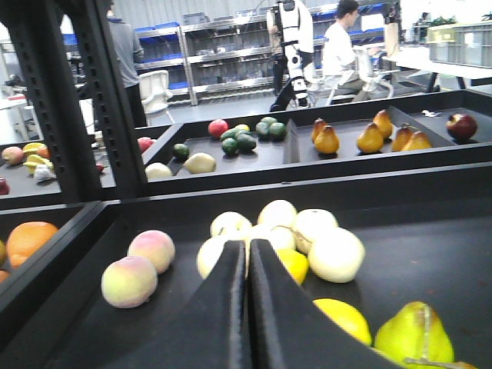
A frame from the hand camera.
alignment offset from the gripper's centerline to the yellow-green pear @ (413, 336) ... 0.17 m to the right, 0.22 m down
approach-axis distance from the gripper tips to the yellow-green pear @ (413, 336) ... 0.19 m
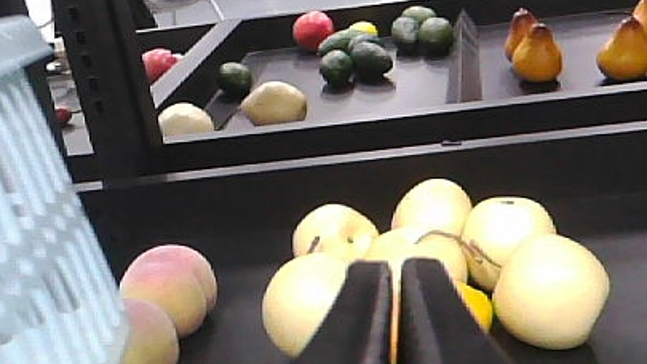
alignment offset from the gripper's centerline to the basket @ (3, 328) ... 0.15 m to the left, 0.12 m down
approach-axis distance from the gripper tips to the basket @ (3, 328) ... 0.16 m
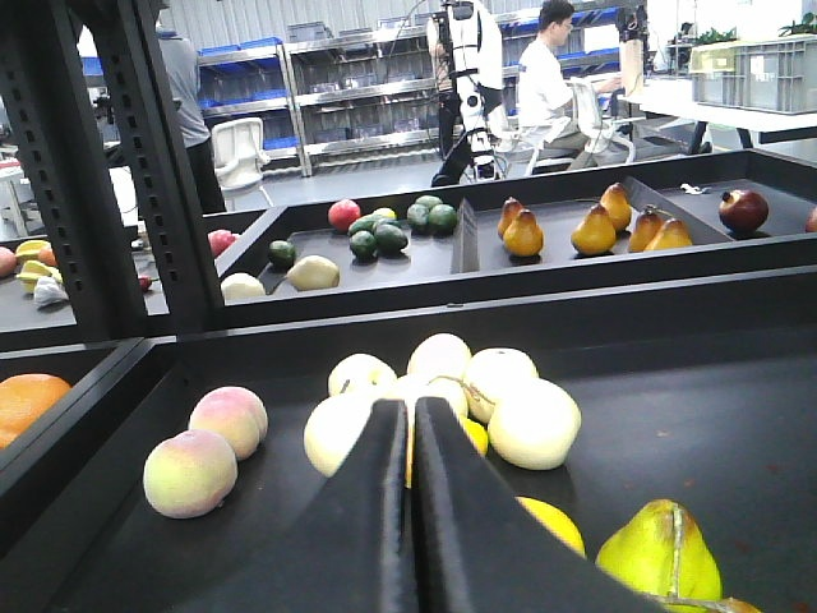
alignment offset from the gripper's centerline to the yellow-green pear @ (659, 556) ... 0.15 m to the right, 0.22 m down
approach-axis distance from the gripper tips to the yellow-green pear @ (659, 556) ... 0.20 m
